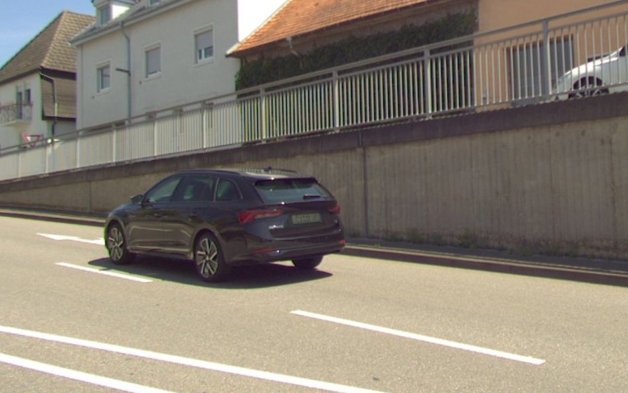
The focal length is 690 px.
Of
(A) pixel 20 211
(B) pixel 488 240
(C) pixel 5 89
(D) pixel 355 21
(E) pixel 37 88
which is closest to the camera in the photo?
(B) pixel 488 240

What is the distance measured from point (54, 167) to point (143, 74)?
9.44 m

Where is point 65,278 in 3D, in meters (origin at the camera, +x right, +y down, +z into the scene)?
(-3.37, 1.08, 10.27)

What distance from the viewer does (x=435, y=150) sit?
38.2 ft

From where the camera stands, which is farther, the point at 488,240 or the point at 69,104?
the point at 69,104

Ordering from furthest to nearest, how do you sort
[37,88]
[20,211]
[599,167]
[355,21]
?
[37,88]
[20,211]
[355,21]
[599,167]

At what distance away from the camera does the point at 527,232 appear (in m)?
10.3

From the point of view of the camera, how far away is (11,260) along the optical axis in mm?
12575

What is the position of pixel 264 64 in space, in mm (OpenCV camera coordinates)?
(-1770, -4779, 25963)

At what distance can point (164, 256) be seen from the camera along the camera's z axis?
10.3 metres

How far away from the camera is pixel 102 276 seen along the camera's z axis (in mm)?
10368

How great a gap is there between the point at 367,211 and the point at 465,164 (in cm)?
338

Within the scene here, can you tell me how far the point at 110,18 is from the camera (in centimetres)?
3536

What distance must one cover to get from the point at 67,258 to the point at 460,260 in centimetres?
687

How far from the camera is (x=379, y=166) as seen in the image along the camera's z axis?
500 inches

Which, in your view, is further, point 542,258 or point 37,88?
point 37,88

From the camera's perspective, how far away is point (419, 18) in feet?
68.7

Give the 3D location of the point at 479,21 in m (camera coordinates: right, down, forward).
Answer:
(4.78, -4.93, 19.24)

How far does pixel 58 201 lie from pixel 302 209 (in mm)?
17811

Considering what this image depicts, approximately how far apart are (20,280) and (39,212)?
51.5 ft

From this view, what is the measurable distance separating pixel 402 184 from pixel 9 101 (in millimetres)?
37157

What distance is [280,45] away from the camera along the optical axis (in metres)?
25.1
